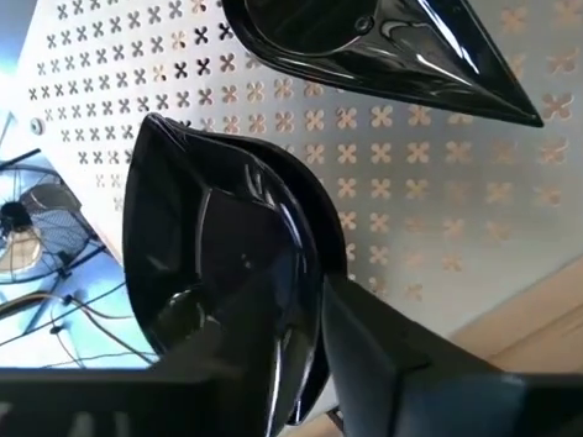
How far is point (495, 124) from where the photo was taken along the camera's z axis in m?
0.112

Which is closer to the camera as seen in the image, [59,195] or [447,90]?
[447,90]

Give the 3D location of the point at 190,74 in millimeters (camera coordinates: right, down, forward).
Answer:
(-40, -57, 156)

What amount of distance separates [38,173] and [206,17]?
1.814 m

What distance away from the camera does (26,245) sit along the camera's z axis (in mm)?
1540

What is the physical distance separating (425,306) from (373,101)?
0.222 ft

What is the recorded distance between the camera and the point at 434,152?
0.121m

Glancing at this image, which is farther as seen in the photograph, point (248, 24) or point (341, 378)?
point (248, 24)

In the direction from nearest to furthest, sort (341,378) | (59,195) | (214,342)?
(214,342), (341,378), (59,195)

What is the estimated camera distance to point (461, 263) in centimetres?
12.4

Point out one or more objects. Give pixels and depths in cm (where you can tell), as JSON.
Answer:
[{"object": "teardrop plate", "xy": [363, 35], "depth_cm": 11.2}, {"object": "wavy black mini plate", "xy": [229, 245]}]

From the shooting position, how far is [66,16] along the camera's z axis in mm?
178

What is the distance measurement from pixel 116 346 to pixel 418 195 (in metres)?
1.980

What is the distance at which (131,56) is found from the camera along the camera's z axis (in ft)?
0.547

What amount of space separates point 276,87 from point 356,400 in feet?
0.344

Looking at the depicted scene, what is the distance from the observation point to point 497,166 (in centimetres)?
11.4

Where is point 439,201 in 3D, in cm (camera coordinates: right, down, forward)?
(4.4, -0.5, 12.3)

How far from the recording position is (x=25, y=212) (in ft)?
4.948
